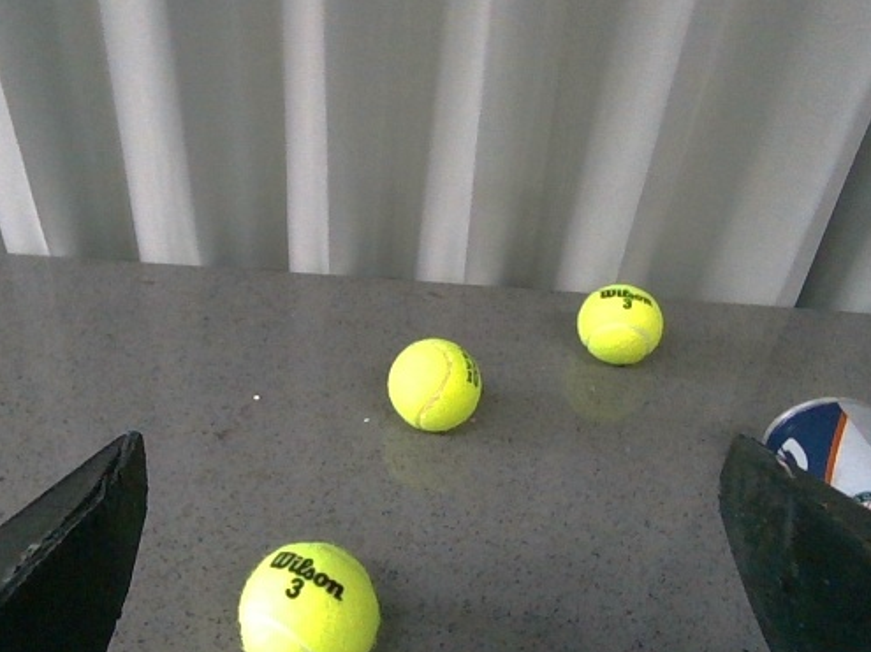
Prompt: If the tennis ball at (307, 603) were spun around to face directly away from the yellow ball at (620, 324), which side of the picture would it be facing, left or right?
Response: left

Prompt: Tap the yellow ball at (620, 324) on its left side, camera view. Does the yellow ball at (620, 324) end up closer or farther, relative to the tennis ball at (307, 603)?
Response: farther

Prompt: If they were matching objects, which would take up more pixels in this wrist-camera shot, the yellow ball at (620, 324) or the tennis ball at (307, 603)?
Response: the tennis ball

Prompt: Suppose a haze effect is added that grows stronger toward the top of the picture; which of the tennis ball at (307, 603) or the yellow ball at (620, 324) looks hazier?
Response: the yellow ball

